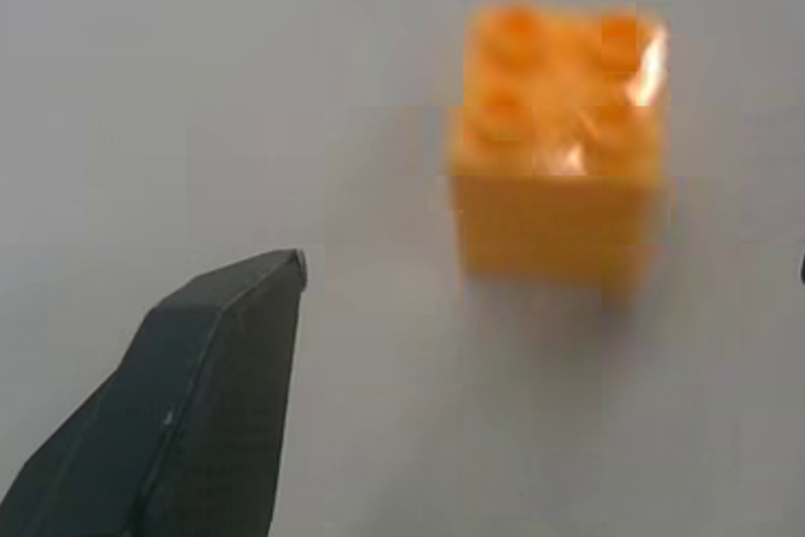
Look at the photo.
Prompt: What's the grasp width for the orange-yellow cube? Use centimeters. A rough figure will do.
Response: 3

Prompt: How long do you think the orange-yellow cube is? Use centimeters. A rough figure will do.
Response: 4

